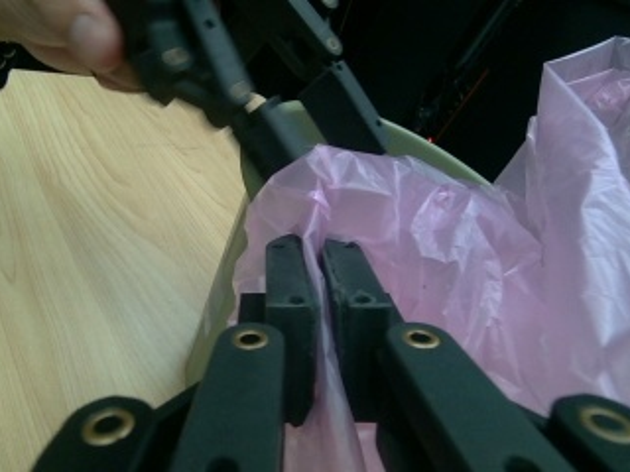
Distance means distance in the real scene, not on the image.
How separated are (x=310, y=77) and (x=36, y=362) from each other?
254mm

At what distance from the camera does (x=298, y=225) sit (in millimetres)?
110

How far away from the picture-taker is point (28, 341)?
27.5cm

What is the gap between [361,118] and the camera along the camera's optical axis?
0.17 m

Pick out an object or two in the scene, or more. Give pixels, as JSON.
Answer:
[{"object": "bag", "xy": [467, 256]}]

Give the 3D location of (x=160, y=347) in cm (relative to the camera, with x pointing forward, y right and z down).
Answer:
(32.1, -12.0, 8.6)

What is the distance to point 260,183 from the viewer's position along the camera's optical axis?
0.14m

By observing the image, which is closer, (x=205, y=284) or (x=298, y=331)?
(x=298, y=331)

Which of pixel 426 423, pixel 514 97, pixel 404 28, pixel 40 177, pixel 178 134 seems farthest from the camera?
pixel 514 97

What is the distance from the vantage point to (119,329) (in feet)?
1.03

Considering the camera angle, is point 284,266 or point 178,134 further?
point 178,134

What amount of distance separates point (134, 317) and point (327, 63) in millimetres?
252

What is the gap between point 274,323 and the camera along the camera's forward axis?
76mm

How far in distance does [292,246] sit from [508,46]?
7.308 feet

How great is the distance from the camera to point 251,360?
61 mm

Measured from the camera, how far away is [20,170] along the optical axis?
14.84 inches

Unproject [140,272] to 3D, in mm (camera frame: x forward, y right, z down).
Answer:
(361, -152, 32)
